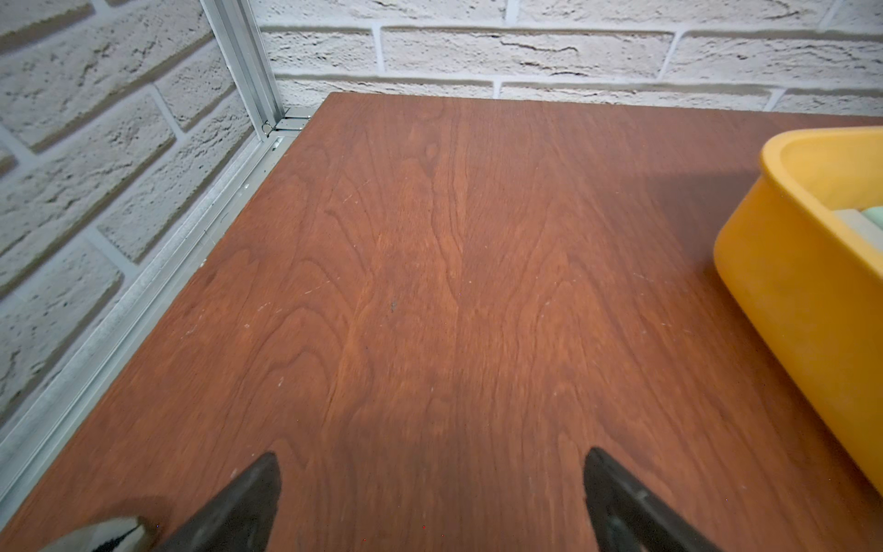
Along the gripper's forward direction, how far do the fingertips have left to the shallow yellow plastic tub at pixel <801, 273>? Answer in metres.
0.070 metres
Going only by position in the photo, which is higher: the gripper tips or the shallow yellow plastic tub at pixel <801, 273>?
the shallow yellow plastic tub at pixel <801, 273>
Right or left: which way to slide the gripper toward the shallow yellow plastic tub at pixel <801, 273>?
right
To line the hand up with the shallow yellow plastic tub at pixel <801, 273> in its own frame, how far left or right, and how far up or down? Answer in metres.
0.174 metres right and 0.024 metres up
